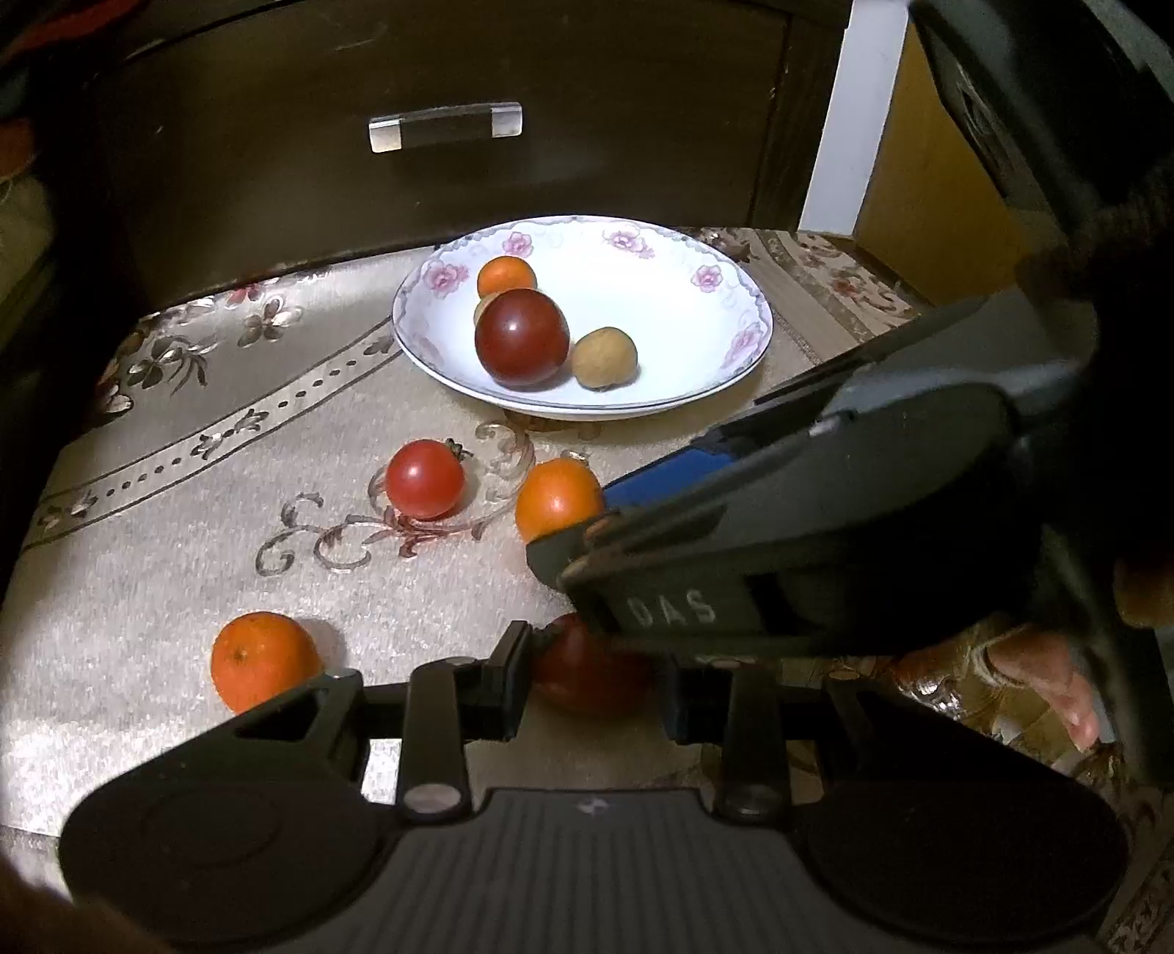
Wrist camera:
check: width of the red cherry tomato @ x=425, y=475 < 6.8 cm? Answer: Yes.
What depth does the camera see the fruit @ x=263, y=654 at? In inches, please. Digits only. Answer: 5.1
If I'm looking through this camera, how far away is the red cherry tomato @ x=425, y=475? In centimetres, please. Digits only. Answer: 18.3
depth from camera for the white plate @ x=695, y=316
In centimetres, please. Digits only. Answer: 27.0
